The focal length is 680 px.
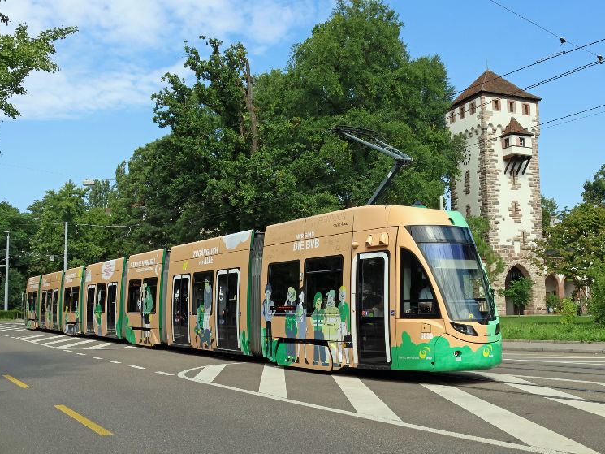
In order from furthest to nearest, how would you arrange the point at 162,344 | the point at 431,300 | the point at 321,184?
the point at 321,184 > the point at 162,344 > the point at 431,300

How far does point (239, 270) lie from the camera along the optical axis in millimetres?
17688

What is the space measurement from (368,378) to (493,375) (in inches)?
93.9

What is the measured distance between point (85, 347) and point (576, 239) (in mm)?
32420

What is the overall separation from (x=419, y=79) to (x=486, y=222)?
49.3ft

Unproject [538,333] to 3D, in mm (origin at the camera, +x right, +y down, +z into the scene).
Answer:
(8798, 3974, 25323)

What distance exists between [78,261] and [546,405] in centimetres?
5876

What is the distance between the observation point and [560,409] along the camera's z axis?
8600 millimetres

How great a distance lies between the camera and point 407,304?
12007 mm

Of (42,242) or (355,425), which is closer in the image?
(355,425)

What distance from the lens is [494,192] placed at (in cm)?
6008

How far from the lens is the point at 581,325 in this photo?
29.6 metres

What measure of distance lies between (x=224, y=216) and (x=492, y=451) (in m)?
29.1

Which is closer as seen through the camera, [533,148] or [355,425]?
[355,425]

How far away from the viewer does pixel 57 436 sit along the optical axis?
7.69m

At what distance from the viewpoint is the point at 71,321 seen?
33382mm

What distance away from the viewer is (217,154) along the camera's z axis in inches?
1355

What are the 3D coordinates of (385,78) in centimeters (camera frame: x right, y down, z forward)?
(469, -841, 3837)

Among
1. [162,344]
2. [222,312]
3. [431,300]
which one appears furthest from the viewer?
[162,344]

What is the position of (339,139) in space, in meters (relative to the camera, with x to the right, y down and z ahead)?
(1.94, -4.65, 35.94)

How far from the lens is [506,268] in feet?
196

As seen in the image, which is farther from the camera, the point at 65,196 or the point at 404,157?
the point at 65,196

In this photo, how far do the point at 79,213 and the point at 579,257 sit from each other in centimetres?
4774
